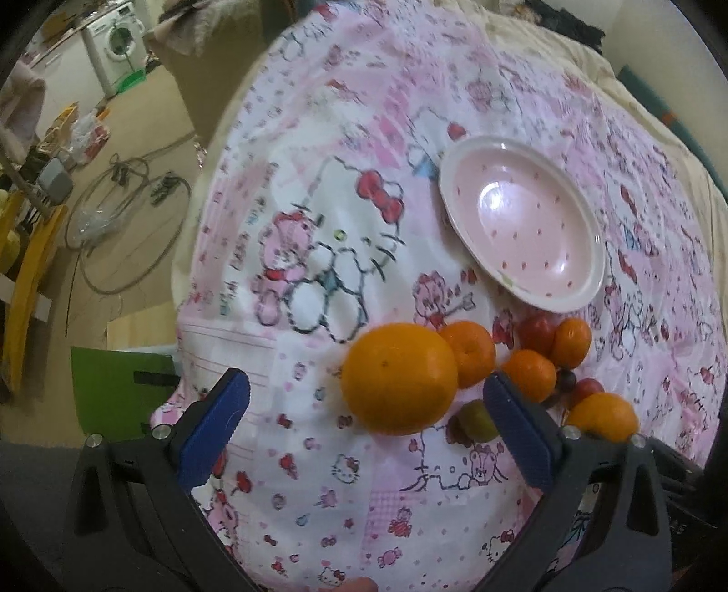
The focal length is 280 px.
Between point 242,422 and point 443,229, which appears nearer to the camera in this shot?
point 242,422

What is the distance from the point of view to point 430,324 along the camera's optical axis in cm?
19.0

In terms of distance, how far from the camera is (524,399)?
0.081m

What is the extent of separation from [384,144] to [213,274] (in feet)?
0.605

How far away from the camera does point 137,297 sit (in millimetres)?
647

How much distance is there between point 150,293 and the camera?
0.654 metres

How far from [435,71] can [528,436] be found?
450 millimetres

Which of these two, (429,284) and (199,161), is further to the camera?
(199,161)

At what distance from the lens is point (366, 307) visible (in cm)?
18.1

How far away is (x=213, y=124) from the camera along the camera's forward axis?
25.34 inches

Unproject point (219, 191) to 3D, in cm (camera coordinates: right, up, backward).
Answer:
(-15.0, 10.4, -24.8)

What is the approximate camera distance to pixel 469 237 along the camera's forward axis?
20.3cm

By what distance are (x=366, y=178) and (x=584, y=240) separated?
24.5 centimetres

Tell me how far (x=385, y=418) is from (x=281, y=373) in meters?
0.066

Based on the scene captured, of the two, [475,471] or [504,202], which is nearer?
[475,471]

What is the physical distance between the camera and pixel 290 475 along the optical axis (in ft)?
0.433

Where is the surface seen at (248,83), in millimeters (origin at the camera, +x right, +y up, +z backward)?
(-145, 258, -253)
